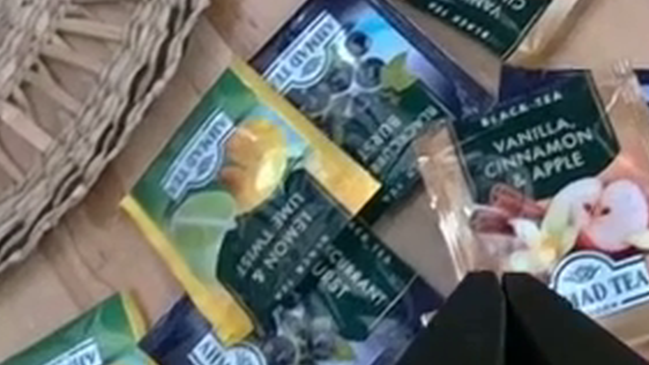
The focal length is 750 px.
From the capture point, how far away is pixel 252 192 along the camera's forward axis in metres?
0.238

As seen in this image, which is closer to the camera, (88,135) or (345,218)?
(345,218)

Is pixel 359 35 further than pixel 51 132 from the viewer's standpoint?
No

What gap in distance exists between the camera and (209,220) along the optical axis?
0.245 m

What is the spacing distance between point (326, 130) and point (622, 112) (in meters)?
0.089

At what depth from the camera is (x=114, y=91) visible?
0.275 meters

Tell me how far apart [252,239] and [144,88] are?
0.071m

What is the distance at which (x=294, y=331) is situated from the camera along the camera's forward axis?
0.224m

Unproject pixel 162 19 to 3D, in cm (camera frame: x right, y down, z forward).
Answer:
(-5.5, -5.7, 27.4)

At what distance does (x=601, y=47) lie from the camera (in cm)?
21.5

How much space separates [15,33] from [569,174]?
0.216 meters

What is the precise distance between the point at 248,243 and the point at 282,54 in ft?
0.212

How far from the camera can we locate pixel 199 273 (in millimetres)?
242

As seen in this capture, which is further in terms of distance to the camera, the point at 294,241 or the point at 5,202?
the point at 5,202

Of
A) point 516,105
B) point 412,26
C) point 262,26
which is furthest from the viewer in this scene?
point 262,26

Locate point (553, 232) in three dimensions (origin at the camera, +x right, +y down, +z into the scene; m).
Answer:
(0.061, 0.013, 0.196)

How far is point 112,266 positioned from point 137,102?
56 millimetres

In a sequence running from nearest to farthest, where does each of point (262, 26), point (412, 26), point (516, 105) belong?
point (516, 105), point (412, 26), point (262, 26)

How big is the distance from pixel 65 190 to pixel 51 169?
0.013 m

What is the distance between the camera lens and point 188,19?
26.7 cm

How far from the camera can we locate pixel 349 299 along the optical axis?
0.721 feet

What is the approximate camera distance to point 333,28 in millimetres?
248

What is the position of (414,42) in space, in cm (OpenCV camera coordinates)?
(2.9, -4.4, 23.5)
